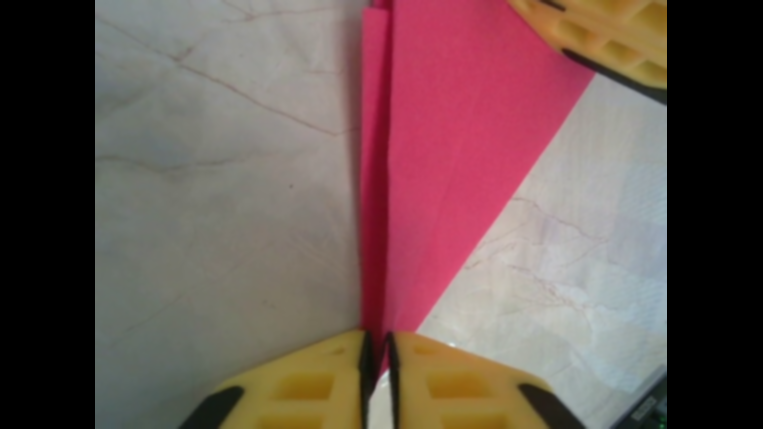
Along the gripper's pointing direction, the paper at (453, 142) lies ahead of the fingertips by 2 centimeters.
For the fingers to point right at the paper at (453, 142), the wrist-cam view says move up.
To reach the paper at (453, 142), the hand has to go right.
